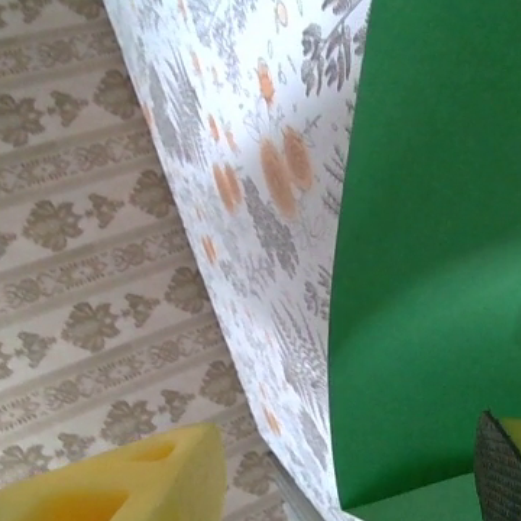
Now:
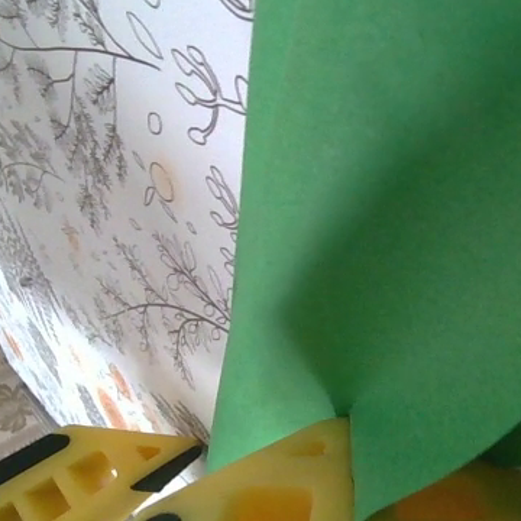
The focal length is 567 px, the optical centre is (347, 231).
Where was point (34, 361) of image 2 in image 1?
[294, 440]
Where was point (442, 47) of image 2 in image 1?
out of view
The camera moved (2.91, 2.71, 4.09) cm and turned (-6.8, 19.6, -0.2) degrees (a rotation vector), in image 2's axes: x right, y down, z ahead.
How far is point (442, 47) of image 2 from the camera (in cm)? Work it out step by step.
In image 1: out of view, so can't triangulate
Estimated depth ≈ 5.5 cm
